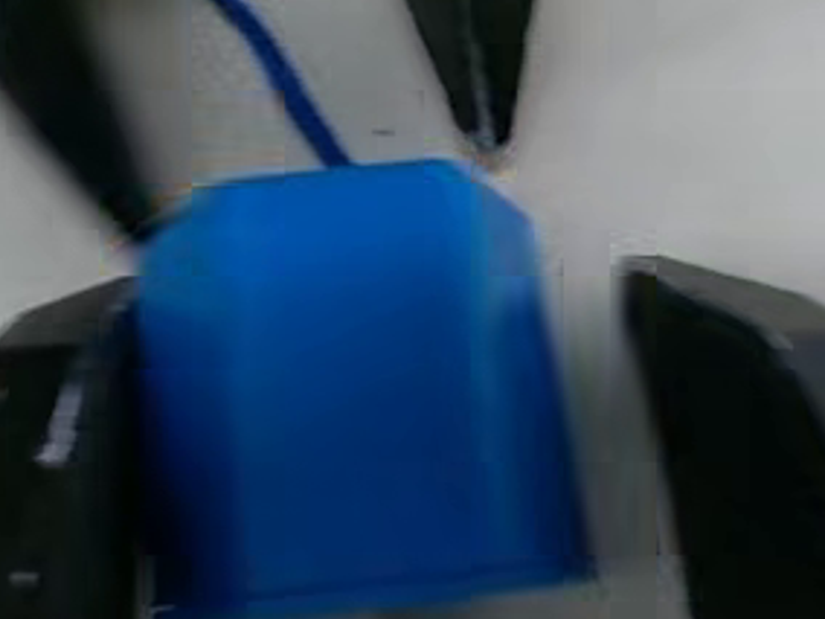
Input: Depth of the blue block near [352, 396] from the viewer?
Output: The camera is 7.7 centimetres from the blue block near [352, 396].
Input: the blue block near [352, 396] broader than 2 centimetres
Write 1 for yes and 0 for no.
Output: 1
